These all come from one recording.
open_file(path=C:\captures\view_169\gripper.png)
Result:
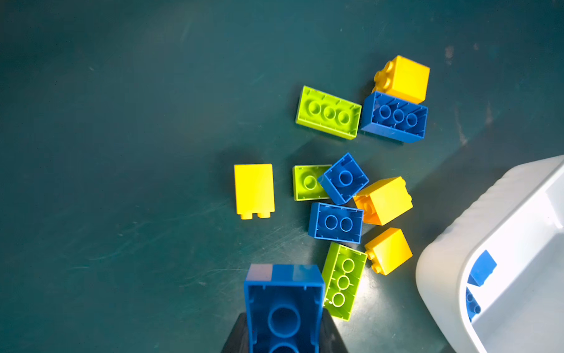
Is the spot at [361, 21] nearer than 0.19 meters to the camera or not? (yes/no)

No

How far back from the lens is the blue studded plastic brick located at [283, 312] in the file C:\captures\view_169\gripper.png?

0.08 meters

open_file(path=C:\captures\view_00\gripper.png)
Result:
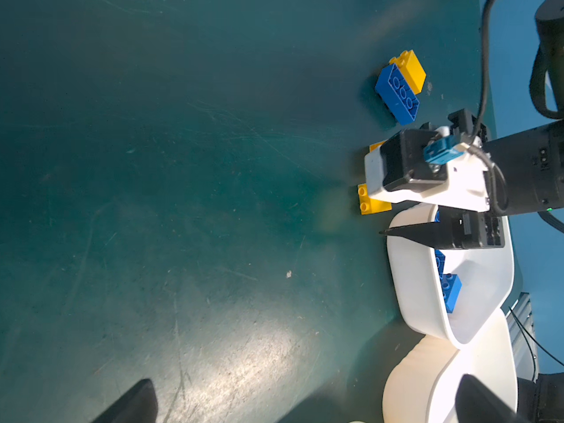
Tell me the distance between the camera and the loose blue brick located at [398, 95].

0.35 meters

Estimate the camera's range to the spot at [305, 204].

0.28 meters

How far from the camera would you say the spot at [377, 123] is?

0.35 meters

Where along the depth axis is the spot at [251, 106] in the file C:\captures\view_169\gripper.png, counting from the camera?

0.21 meters

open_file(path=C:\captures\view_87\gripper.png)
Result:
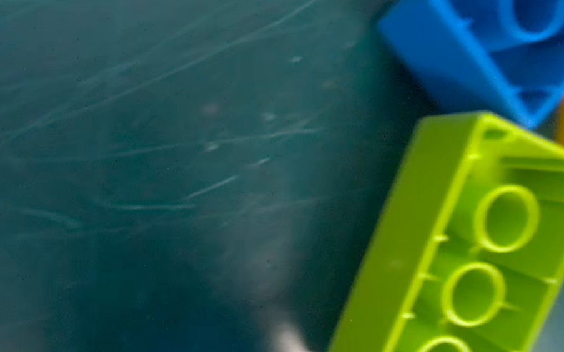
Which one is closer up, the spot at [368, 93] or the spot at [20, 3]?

The spot at [20, 3]

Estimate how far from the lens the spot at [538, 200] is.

0.11 meters

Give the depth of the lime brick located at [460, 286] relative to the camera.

0.10 meters

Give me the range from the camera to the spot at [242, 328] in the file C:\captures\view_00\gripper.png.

0.23 meters

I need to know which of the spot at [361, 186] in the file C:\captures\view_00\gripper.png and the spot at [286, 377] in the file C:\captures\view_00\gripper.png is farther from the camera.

The spot at [361, 186] in the file C:\captures\view_00\gripper.png

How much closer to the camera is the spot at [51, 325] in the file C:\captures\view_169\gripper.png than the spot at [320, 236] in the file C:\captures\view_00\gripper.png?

0.12 meters

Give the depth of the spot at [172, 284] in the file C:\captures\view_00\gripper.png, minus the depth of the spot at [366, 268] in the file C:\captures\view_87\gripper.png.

0.10 meters

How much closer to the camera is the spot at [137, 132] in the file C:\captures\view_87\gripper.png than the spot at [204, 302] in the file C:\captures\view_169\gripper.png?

0.10 meters

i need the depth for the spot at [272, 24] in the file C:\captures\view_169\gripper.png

0.23 meters

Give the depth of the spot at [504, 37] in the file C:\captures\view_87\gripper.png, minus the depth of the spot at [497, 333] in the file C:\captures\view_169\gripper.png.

-0.15 meters

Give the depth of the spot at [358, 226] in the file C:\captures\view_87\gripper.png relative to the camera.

0.11 meters

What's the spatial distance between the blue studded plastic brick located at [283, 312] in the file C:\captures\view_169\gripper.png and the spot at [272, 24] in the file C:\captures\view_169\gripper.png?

0.24 meters

